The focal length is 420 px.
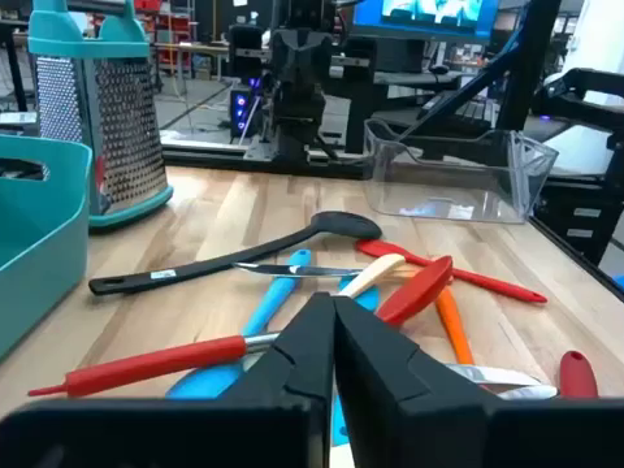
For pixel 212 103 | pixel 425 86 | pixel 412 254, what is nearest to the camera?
pixel 412 254

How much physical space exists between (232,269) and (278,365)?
1.237 feet

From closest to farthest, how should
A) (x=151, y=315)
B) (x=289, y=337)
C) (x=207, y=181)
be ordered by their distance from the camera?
(x=289, y=337) < (x=151, y=315) < (x=207, y=181)

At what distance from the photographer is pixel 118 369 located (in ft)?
0.85

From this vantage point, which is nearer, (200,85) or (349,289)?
(349,289)

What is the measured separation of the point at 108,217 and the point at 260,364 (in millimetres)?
464

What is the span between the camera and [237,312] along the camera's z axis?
1.209 ft

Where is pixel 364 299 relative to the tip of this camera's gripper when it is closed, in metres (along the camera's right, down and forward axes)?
(0.043, 0.041, 0.286)

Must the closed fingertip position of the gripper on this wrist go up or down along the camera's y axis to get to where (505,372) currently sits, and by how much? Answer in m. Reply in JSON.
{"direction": "down", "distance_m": 0.083}

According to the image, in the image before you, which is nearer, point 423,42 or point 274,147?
point 274,147

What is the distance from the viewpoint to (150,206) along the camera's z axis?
52.3 cm

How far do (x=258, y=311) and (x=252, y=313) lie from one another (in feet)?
0.04

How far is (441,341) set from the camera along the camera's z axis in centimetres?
36.3

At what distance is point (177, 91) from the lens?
4.12 m

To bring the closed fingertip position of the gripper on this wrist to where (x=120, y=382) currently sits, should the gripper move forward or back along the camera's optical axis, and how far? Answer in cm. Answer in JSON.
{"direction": "forward", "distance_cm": 15.0}

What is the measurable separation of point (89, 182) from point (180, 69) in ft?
13.99

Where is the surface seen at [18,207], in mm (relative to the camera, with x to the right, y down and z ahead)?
(-292, -27, 403)

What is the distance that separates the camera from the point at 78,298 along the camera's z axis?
1.199 ft

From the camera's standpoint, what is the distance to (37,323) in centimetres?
32.8

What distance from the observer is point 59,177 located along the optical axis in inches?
15.09

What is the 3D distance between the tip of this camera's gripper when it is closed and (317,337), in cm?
3.1

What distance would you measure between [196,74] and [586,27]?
3358 mm

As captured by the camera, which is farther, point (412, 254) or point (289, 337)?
point (412, 254)

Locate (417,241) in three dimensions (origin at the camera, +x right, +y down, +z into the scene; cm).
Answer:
(13.4, 0.9, 54.3)

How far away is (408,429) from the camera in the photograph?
0.06 meters

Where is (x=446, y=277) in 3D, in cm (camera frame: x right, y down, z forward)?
(12.0, 3.9, 38.2)

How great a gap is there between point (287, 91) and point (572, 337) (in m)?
0.50
